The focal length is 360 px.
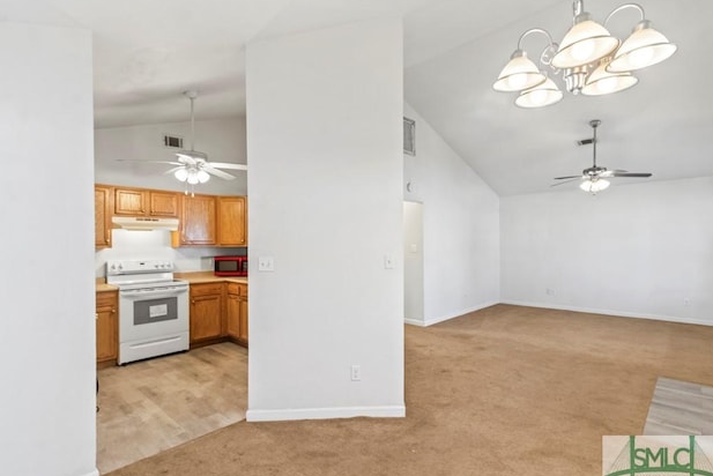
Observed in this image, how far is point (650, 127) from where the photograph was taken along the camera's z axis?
5.10 meters

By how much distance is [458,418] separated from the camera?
9.46 feet

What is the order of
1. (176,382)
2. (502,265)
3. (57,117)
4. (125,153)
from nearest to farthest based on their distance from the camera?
(57,117)
(176,382)
(125,153)
(502,265)

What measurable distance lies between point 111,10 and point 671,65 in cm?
517

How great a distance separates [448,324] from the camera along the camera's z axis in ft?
20.1

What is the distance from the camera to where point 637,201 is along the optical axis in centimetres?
669

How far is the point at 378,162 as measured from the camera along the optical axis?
294 cm

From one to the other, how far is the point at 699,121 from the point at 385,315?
5102 mm

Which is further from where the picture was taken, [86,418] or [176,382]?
[176,382]

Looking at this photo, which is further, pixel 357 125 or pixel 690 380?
pixel 690 380

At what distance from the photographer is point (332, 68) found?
2900mm

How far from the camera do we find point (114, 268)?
4272 mm

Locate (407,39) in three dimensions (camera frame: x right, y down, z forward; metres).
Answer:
(0.48, -1.86, 3.43)

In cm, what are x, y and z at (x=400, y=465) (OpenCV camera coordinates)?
(27, 141, 227)

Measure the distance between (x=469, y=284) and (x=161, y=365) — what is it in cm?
541

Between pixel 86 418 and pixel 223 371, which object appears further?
pixel 223 371

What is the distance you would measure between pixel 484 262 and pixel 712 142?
3869mm

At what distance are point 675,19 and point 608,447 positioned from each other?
150 inches

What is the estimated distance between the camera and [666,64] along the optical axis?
12.9 ft

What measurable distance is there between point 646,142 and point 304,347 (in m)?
5.83

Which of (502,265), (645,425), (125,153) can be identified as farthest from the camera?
(502,265)

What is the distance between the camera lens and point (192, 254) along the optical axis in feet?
17.3

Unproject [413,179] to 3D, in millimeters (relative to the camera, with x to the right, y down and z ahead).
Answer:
(892, -917, 5749)
